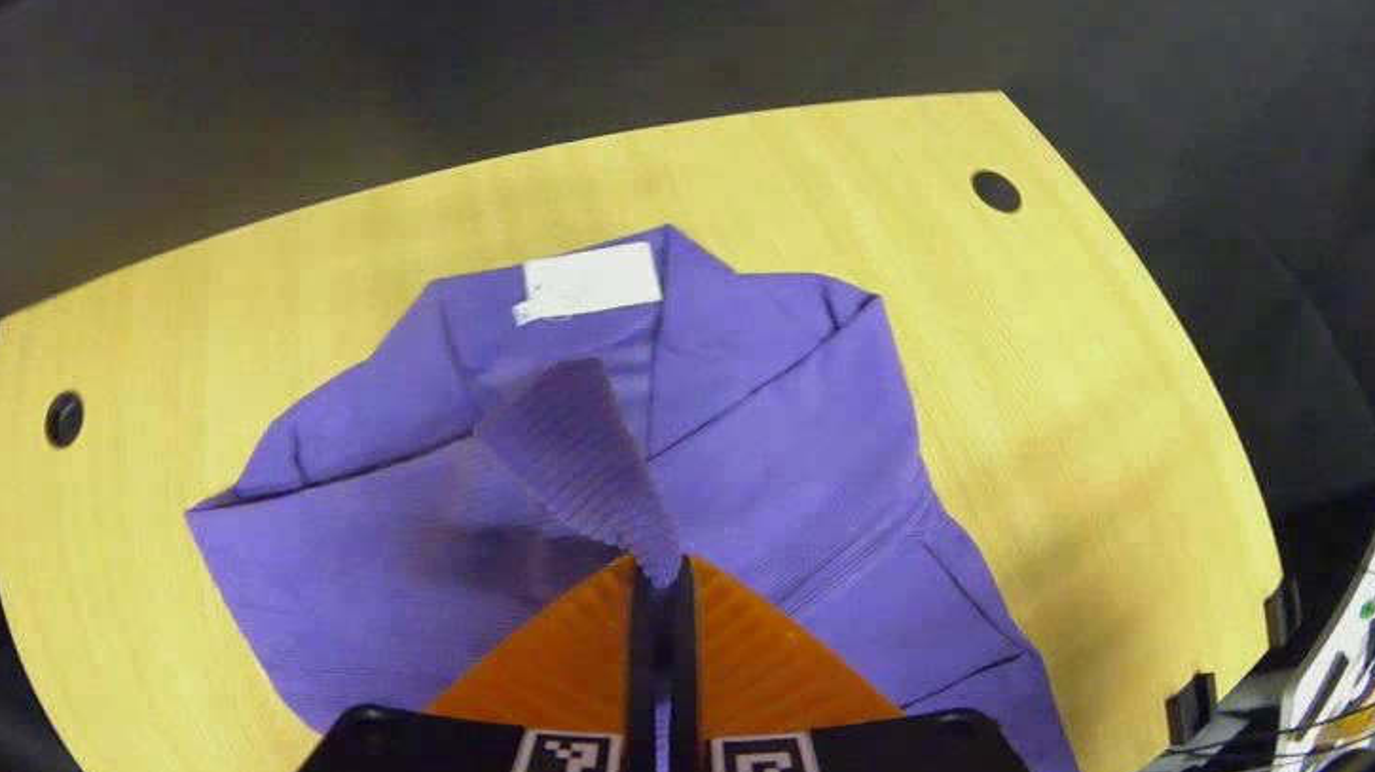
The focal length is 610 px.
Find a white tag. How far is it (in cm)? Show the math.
Position in the image: (600, 279)
Endpoints: (525, 291), (655, 270)
Apparent size = √((655 − 525)² + (291 − 270)²) = 132 px
Physical size ≈ 8.9 cm
Depth = focal length × physical size ÷ apparent size = 610 × 8.9 ÷ 132 = 41.1 cm
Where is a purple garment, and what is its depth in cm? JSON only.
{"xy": [406, 530], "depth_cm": 31.9}
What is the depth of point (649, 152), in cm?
47.9
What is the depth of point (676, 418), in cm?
34.0
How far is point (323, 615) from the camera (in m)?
0.288
